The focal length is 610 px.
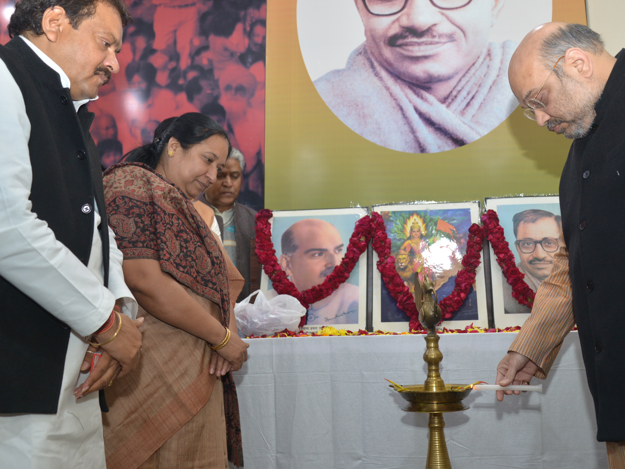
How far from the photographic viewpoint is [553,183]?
136 inches

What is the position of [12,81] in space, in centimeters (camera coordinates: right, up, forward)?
(-71, 36, 148)

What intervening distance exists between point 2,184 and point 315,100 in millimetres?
2580

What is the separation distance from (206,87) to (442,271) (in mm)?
2141

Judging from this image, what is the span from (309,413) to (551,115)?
1.59 meters

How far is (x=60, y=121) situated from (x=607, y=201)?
59.8 inches

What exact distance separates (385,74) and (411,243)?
1.12 meters

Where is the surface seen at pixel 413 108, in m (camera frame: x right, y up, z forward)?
(0.61, 0.76, 3.63)

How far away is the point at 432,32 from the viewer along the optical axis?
366 cm

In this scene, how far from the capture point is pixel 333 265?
129 inches

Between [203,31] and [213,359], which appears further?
[203,31]

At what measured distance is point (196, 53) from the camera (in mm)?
4280

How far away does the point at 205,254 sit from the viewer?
2342 millimetres

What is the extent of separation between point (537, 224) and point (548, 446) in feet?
3.89

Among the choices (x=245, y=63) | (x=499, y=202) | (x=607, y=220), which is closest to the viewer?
(x=607, y=220)

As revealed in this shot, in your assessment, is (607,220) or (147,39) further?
(147,39)

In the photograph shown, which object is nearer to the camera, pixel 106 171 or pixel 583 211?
pixel 583 211

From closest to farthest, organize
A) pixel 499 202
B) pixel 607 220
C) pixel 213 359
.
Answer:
1. pixel 607 220
2. pixel 213 359
3. pixel 499 202

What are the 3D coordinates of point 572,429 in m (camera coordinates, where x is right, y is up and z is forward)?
(1.09, -0.81, 2.47)

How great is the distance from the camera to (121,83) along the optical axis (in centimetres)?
429

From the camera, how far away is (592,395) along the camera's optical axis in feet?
5.94

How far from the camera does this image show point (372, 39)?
373 centimetres

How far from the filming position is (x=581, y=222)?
177 centimetres
